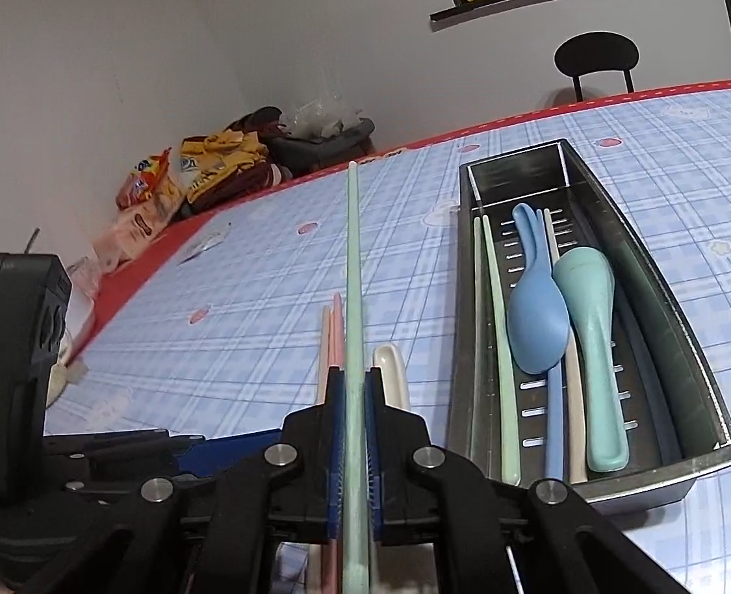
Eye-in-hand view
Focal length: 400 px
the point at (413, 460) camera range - 8.1 cm
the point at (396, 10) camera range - 101.5 cm
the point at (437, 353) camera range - 22.3 cm
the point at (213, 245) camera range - 57.0 cm
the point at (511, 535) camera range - 6.7 cm
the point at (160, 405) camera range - 28.8 cm
